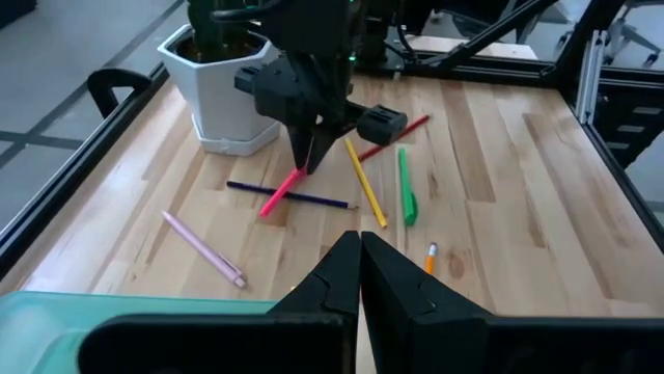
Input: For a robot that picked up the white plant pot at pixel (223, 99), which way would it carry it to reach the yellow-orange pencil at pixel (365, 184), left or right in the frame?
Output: Right
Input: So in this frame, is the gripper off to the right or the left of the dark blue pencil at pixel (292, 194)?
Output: Right
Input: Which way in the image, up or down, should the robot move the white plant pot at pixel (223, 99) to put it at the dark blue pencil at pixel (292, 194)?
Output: Down
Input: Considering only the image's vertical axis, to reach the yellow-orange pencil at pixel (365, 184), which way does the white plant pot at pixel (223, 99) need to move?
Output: Down
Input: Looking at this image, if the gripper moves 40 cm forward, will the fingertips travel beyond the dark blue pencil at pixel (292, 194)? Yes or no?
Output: Yes
